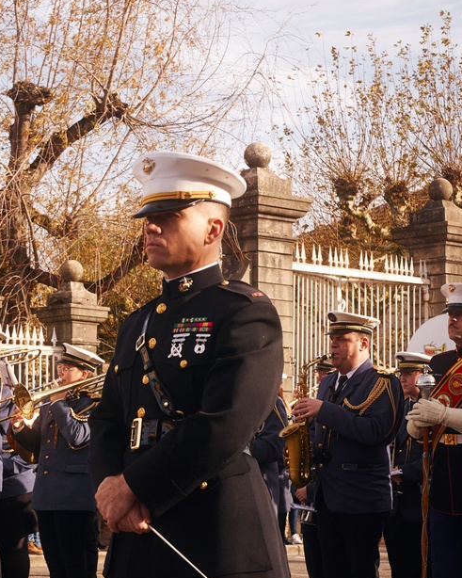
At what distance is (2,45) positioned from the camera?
67.0ft

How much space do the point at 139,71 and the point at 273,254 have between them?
222 inches

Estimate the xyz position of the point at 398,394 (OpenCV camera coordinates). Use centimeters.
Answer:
(102, 65, 765)

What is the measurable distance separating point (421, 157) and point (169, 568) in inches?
1073

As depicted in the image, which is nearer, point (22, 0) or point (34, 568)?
point (34, 568)

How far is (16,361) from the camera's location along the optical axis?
14.3 m

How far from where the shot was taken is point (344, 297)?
1731 cm

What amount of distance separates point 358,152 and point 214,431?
27.2 metres

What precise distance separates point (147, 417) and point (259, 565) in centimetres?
54

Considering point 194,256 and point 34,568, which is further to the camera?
point 34,568

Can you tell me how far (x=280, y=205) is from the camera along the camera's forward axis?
16552 millimetres

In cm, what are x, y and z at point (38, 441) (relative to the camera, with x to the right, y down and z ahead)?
(-146, 115, 930)

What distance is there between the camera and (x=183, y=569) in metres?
3.46

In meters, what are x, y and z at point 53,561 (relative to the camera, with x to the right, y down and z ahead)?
(-1.21, 1.86, 8.32)

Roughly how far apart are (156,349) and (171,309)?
13 cm

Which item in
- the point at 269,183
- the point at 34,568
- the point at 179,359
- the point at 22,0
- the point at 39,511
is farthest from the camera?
the point at 22,0

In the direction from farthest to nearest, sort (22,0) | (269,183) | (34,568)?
(22,0) > (269,183) > (34,568)

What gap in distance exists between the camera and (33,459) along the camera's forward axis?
30.8 ft

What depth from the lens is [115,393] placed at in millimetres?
3839

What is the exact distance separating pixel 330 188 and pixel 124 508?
90.5 feet

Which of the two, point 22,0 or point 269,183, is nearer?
point 269,183

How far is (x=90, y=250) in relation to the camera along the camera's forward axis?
840 inches

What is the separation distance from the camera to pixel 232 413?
3437 mm
